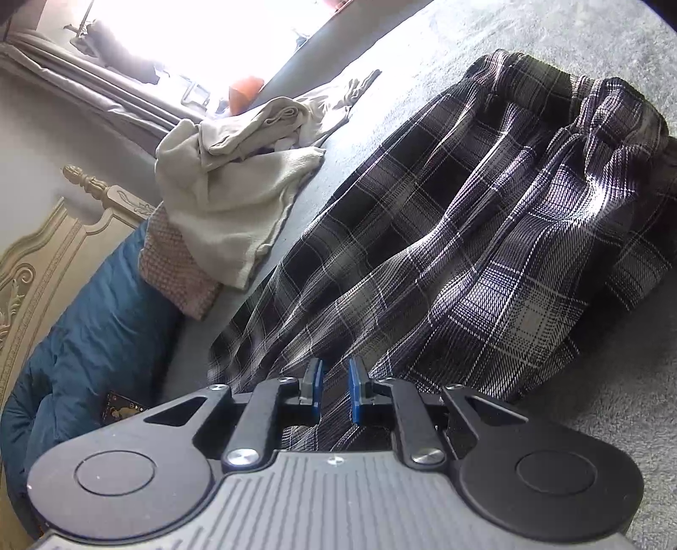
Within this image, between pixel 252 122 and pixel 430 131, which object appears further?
pixel 252 122

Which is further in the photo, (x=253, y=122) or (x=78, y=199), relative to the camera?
(x=78, y=199)

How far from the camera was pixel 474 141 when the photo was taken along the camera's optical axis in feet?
0.549

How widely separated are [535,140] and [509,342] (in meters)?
0.110

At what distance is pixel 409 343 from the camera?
0.156 m

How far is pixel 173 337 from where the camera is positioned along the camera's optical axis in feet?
2.131

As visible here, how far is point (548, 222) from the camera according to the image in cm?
11.2

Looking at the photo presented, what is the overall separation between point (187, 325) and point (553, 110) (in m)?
0.695

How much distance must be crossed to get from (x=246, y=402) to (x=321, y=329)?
0.137 metres

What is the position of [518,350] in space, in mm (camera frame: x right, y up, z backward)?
(76, -25, -115)

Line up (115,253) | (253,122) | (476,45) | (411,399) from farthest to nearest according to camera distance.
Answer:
(115,253)
(253,122)
(476,45)
(411,399)

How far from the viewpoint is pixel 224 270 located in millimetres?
490

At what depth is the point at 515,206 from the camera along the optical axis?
0.442ft

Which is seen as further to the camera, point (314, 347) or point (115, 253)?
point (115, 253)

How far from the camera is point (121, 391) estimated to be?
0.516 meters

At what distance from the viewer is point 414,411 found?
73 millimetres

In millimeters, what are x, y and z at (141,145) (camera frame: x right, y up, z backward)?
(-1052, 776, -1330)

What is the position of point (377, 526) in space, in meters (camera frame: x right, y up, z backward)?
(0.006, -0.035, -0.037)

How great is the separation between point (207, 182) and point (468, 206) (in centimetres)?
53.3

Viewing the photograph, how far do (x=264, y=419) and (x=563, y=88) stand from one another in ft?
0.700

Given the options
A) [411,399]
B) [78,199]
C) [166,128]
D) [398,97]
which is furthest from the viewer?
[166,128]

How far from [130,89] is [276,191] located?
1.504 m

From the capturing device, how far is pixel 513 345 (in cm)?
11.6
